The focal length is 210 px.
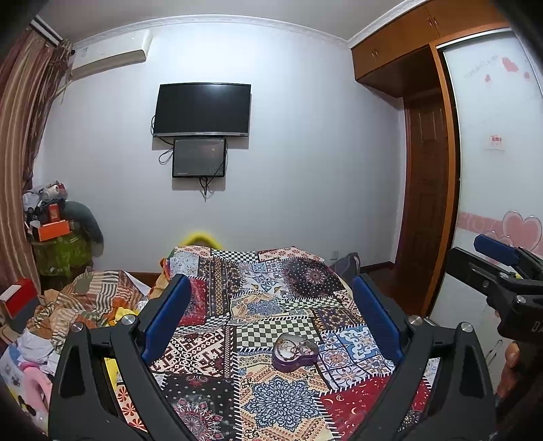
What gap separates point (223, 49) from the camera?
1300 mm

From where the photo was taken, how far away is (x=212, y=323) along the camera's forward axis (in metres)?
0.602

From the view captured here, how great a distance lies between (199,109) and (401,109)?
7.025 ft

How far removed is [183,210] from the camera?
1.496 meters

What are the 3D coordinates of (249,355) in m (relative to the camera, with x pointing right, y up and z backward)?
(-0.051, -0.305, -0.393)

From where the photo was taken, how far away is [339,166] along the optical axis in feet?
5.795

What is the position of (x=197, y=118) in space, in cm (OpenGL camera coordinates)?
(-54.3, 72.6, -132.5)

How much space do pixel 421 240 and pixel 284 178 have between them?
1.493m

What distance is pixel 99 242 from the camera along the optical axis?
1.316 meters

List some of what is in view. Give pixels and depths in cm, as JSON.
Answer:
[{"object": "TV", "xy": [202, 109], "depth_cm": 132.0}, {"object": "purple heart-shaped tin", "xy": [294, 352], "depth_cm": 37.8}, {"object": "patchwork bedspread", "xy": [271, 305], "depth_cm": 65.6}]

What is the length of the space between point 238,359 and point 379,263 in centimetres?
221.6

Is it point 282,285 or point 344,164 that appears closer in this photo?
point 282,285

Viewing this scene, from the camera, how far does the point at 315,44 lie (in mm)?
1471

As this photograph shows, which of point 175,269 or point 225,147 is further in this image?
point 225,147

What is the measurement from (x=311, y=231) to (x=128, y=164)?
163.9 cm

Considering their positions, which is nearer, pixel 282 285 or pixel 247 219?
pixel 282 285

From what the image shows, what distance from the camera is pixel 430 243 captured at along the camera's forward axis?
157.3 cm

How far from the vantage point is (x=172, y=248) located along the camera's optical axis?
1.525 meters
